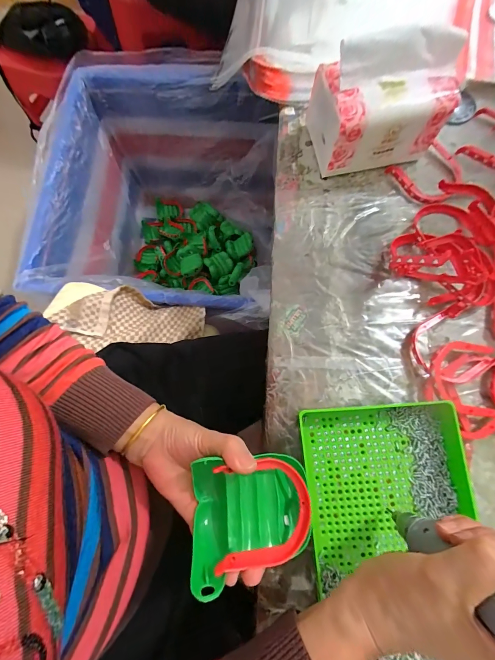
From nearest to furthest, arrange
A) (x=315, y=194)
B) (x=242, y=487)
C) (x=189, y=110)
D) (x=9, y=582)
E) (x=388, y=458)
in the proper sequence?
(x=9, y=582), (x=242, y=487), (x=388, y=458), (x=315, y=194), (x=189, y=110)

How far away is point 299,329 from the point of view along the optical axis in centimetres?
35.0

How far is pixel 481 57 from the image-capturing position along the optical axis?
15.03 inches

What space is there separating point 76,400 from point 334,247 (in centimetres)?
32.8

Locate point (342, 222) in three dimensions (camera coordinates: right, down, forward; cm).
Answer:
(11.7, -13.3, 36.9)

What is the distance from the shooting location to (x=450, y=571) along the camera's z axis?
16.7cm

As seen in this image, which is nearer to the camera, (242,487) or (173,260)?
(242,487)

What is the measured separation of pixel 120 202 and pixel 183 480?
3.068ft

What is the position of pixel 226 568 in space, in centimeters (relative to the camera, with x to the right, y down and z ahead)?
(-1.5, 17.8, 22.2)

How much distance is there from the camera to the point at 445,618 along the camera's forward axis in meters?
0.17

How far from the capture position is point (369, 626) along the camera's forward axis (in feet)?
0.61

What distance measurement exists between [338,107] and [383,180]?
11.4cm

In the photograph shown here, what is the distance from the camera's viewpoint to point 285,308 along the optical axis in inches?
13.99

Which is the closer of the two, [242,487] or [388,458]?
[242,487]

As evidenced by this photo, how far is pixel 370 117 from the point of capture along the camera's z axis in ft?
0.98

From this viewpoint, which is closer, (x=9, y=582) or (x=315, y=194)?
(x=9, y=582)

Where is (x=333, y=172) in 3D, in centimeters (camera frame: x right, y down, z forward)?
(10.5, -19.3, 36.7)

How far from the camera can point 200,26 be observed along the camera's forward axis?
2.749 feet

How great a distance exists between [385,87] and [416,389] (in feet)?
1.03

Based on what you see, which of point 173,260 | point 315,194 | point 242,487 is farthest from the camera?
point 173,260

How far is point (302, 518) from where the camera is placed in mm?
245

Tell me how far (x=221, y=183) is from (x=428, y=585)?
38.47 inches

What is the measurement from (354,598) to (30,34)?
1394 millimetres
